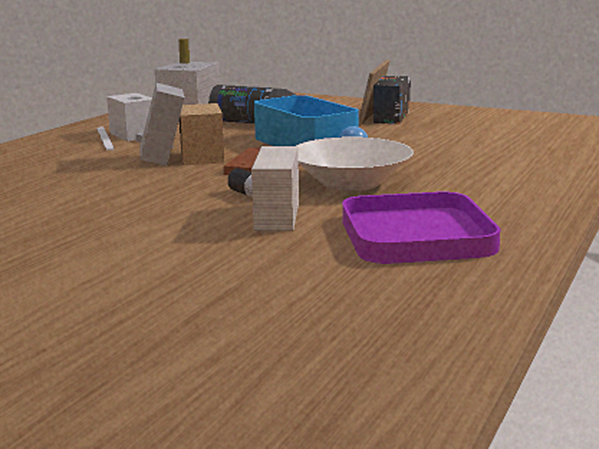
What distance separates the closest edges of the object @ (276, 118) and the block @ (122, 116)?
0.144 meters
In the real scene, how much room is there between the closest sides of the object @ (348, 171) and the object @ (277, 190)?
0.024 meters
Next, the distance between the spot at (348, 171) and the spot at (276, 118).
0.254 meters
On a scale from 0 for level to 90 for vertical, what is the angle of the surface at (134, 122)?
89°
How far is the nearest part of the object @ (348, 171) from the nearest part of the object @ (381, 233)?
0.047 meters
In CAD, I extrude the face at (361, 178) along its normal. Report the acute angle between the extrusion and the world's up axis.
44°
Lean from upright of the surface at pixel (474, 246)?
1°
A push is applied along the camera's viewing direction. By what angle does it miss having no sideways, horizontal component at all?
71°
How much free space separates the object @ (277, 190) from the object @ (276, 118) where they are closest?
0.189 meters
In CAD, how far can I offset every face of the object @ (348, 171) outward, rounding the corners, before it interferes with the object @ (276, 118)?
0.052 meters
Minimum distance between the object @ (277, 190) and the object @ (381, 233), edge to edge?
0.048 meters
